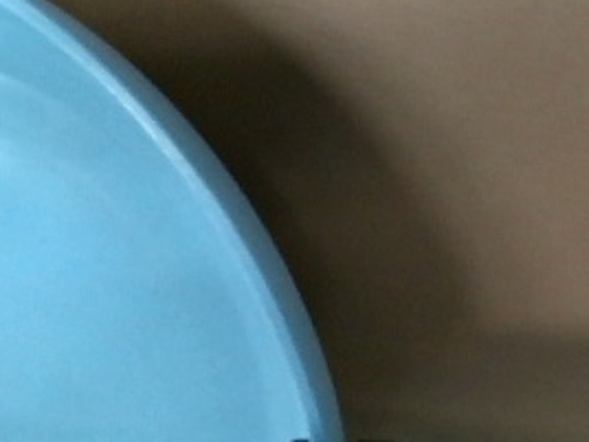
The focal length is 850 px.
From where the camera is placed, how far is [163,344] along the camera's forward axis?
0.609ft

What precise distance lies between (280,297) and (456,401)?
0.05 metres

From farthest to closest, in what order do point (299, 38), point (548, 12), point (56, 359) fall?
point (56, 359) > point (299, 38) > point (548, 12)

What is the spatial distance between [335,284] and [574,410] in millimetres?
53

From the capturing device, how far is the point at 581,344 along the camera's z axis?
15.6cm

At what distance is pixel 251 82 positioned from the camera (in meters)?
0.16

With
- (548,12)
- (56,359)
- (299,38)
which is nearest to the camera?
(548,12)

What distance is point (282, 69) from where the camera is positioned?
158mm

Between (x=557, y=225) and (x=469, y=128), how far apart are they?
0.02 m

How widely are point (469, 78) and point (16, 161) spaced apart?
0.305ft

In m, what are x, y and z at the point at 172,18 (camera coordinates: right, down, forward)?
(-0.023, -0.038, 0.163)

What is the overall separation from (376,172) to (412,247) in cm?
1.6

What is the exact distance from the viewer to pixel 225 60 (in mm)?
162

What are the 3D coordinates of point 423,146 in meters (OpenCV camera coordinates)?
(0.023, -0.014, 0.153)

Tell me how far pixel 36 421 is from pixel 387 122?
0.12 meters

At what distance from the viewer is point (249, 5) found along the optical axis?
0.511 feet

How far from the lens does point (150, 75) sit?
171mm

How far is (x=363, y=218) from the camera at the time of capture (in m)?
0.16

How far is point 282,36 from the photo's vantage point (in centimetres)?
15.5

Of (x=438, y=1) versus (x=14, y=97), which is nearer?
(x=438, y=1)

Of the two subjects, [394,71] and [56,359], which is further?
[56,359]

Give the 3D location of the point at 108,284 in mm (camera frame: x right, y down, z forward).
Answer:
(-38, 13, 185)

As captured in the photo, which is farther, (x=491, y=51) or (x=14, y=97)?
(x=14, y=97)
